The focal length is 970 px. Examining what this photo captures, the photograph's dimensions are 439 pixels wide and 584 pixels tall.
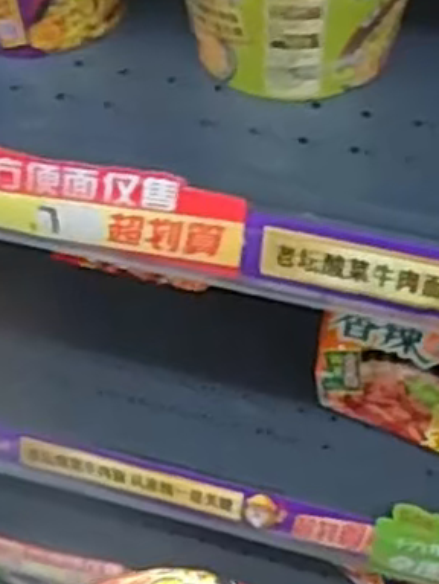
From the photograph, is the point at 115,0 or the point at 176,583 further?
the point at 115,0

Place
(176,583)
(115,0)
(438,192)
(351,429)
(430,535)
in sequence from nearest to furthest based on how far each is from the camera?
(176,583) → (438,192) → (115,0) → (430,535) → (351,429)

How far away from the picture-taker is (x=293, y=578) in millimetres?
858

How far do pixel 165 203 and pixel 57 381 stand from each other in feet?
1.10

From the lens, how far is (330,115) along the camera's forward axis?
0.48 metres

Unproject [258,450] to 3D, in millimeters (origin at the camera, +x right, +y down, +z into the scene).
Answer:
(28, 116, 695)

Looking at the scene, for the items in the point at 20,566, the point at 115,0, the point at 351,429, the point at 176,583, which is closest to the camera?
the point at 176,583

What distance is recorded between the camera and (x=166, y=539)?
863 mm

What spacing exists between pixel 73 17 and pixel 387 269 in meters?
0.20

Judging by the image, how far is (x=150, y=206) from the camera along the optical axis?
1.463 feet

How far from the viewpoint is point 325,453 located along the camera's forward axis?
2.250ft

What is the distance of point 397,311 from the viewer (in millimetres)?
441

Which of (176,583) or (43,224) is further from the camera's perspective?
(43,224)

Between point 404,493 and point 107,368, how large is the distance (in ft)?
0.81

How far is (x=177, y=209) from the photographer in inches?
17.43

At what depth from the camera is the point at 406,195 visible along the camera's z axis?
1.460ft

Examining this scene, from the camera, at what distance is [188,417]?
715 mm

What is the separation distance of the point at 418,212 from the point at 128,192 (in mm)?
131

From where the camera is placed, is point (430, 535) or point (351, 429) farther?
point (351, 429)

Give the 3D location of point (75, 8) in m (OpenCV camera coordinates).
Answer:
(-0.071, -0.139, 0.492)

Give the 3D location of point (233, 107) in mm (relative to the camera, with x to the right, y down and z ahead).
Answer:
(7, -89, 484)

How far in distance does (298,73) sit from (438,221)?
0.10 meters

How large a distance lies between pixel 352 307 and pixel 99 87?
17.0 centimetres
